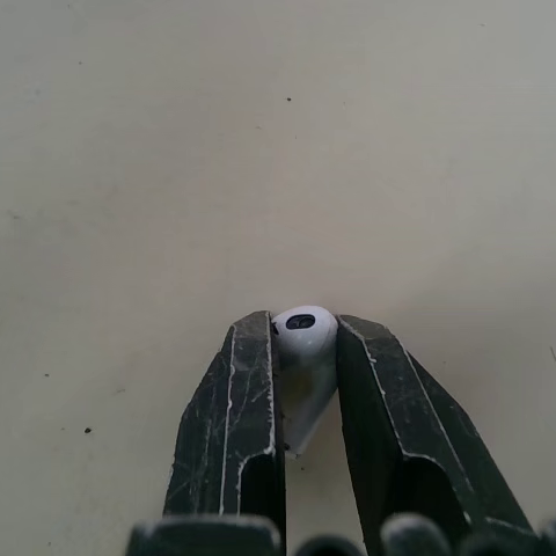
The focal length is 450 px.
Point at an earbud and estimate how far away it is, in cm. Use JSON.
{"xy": [305, 336], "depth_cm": 9.1}
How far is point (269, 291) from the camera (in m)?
0.112
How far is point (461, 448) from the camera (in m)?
0.061
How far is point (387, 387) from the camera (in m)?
0.069
